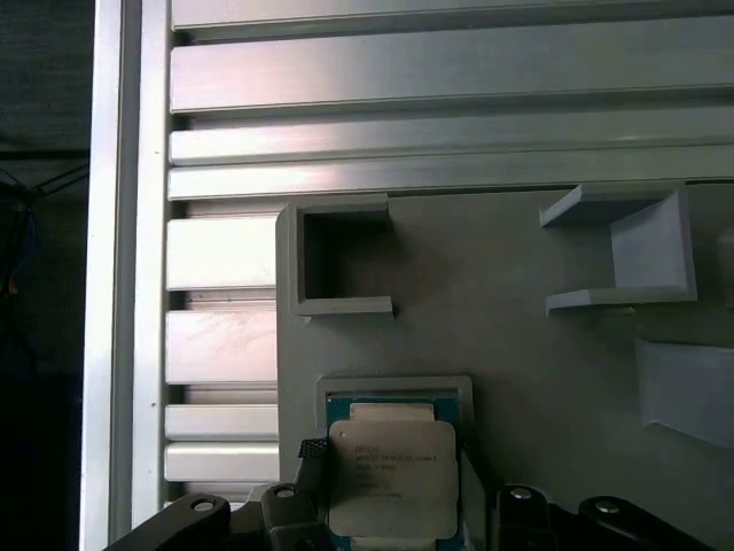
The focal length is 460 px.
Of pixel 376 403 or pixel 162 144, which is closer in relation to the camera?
pixel 376 403

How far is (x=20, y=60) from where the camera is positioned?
116.7 cm

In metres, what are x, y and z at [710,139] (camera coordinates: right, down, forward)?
(0.144, -0.058, 0.187)

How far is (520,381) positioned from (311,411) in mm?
82

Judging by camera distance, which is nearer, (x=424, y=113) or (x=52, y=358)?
(x=424, y=113)

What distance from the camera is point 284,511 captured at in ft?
0.340

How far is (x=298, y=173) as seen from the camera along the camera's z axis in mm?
197

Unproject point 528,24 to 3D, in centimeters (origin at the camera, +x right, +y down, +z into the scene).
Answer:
(7.2, -11.3, 19.9)

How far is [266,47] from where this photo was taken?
203 millimetres

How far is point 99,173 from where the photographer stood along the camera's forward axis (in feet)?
0.663

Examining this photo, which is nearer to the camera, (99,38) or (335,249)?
(335,249)

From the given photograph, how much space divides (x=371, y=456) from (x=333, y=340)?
49 millimetres

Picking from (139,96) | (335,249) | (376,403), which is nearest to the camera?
(376,403)

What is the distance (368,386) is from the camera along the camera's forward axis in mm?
170

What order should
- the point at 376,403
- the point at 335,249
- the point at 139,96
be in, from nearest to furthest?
the point at 376,403 → the point at 335,249 → the point at 139,96

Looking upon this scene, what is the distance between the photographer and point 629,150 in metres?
0.189

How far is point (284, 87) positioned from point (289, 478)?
0.538ft

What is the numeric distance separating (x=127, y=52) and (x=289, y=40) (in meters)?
0.076

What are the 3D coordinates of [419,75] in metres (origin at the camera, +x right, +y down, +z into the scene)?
(0.024, -0.089, 0.197)

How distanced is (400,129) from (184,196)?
0.100 m

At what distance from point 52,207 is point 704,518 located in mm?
1323

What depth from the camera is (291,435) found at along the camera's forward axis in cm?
18.0

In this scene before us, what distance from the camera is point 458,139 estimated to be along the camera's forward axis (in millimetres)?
194
